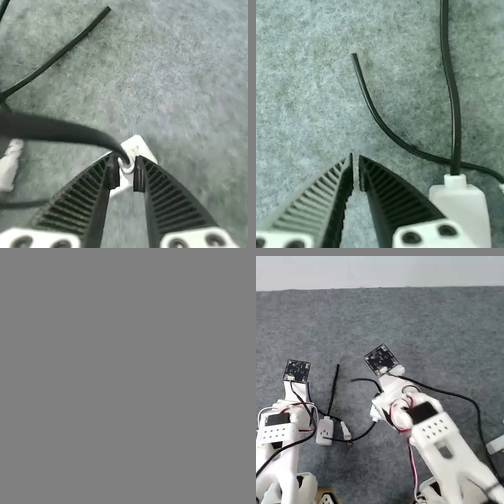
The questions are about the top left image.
**The small white connector near (140, 148) — depth?**
From the lens, the small white connector near (140, 148) is about 18.8 cm away.

**Is it the point at (199, 141) or the point at (81, 178) that's closer to the camera?**
Between the point at (199, 141) and the point at (81, 178), the one closer to the camera is the point at (81, 178).

**10 cm — is the point at (216, 137) closer than that to the camera? (yes/no)**
no

**Range to the point at (76, 117)?**
The camera's distance to the point at (76, 117) comes out to 21.7 cm.

**How far away from the viewer does the point at (176, 43) sit?**
The point at (176, 43) appears at a camera distance of 22.1 cm.

